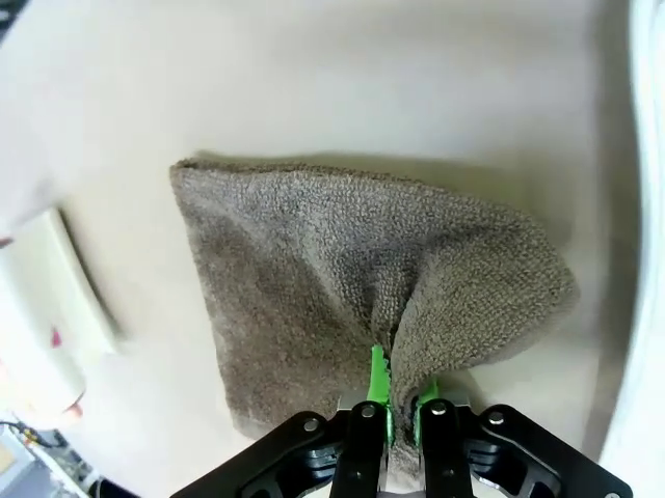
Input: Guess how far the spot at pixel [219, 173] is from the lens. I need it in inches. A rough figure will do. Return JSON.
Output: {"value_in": 5}
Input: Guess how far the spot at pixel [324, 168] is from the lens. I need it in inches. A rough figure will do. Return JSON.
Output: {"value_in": 5}
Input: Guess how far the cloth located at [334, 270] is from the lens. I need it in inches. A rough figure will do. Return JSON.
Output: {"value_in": 5}
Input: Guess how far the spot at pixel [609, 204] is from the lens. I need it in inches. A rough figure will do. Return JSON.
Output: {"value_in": 4}
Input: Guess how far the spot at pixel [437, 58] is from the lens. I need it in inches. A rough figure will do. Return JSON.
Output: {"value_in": 4}
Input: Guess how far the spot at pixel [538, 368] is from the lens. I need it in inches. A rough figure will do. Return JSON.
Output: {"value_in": 5}
